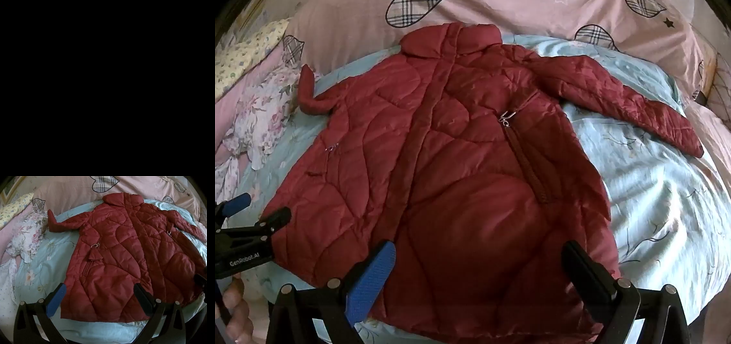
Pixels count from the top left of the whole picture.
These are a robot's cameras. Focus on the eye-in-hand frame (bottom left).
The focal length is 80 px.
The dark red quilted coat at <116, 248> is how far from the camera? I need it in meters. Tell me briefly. It's 0.253 meters away.
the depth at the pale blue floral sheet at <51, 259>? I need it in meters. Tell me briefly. 0.329 meters or so.
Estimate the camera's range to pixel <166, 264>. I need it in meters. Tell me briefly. 0.177 meters.
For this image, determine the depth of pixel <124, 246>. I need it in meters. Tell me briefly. Estimated at 0.250 meters.
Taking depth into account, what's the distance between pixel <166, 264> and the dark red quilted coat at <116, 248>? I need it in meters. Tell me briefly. It's about 0.171 meters.
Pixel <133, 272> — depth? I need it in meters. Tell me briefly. The depth is 0.205 meters.
